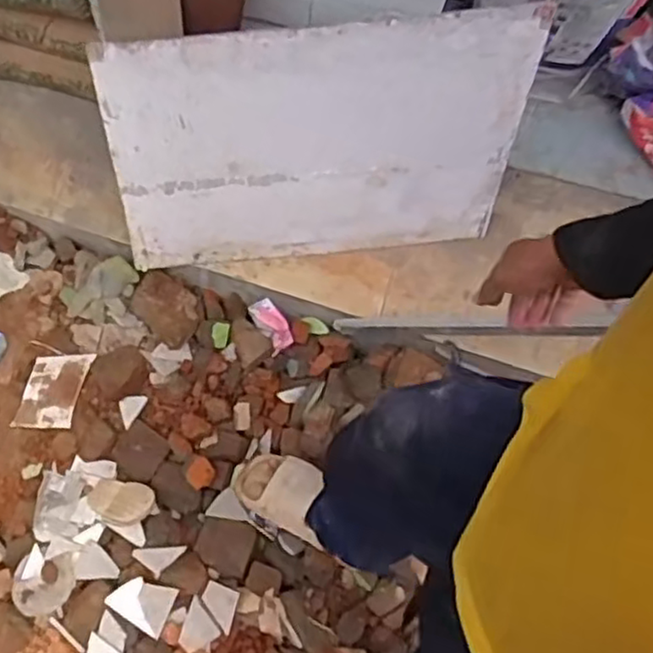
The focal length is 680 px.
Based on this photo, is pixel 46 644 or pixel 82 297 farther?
pixel 82 297

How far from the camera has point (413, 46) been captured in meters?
1.172

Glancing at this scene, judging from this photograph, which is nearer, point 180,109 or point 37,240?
point 180,109

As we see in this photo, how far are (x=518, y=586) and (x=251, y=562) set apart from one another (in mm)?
1043

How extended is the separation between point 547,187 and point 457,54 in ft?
1.955

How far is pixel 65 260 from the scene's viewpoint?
154.4cm

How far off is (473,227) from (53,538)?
1.111m

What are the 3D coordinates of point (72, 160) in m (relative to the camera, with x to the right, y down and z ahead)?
(-0.637, -0.416, 1.594)

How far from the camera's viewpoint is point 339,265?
155.0 cm

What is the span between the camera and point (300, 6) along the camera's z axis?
3.854ft

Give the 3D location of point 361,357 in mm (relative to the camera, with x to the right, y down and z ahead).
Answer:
(70, 65, 1596)

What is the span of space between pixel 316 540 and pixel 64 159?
1.061 metres

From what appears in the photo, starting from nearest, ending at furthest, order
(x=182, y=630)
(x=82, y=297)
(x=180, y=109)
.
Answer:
(x=180, y=109), (x=182, y=630), (x=82, y=297)

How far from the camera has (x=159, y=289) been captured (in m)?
1.540

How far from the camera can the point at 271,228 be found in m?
1.471

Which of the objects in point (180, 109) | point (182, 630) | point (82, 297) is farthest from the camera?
point (82, 297)

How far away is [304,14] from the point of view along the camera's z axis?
119.1 cm

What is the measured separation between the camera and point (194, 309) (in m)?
1.529

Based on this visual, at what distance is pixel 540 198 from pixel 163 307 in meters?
0.921

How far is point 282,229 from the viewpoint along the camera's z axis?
148.2 centimetres

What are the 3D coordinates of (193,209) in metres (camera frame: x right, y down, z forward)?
(-0.278, -0.245, 1.375)

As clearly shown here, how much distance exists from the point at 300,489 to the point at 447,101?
78.2 centimetres
